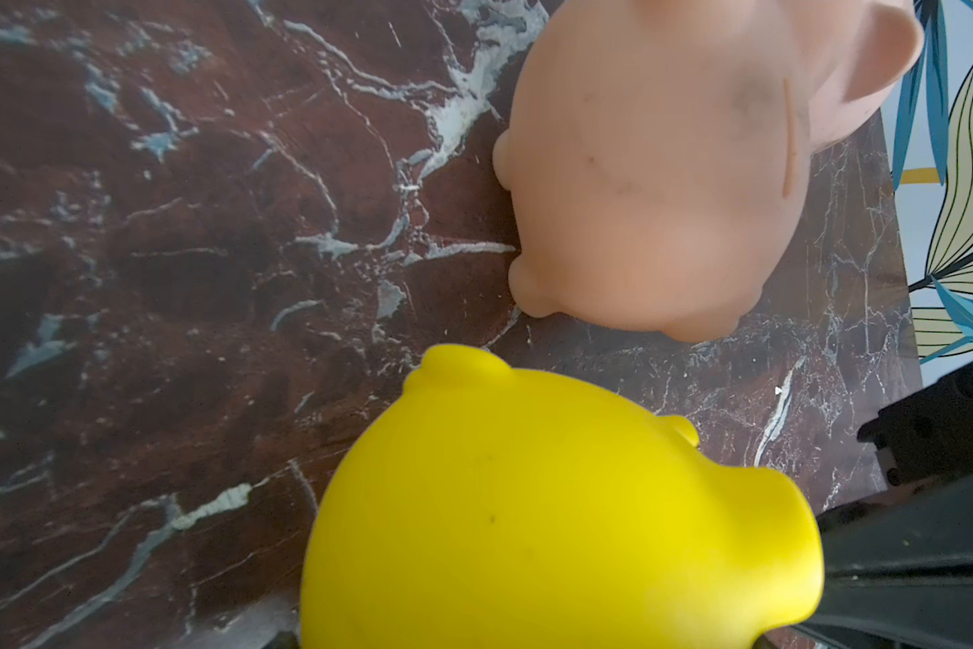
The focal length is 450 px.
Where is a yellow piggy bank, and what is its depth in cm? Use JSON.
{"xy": [553, 572], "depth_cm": 7.3}
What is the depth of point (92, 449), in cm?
11.9
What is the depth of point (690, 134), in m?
0.125
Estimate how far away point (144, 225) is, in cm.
12.6
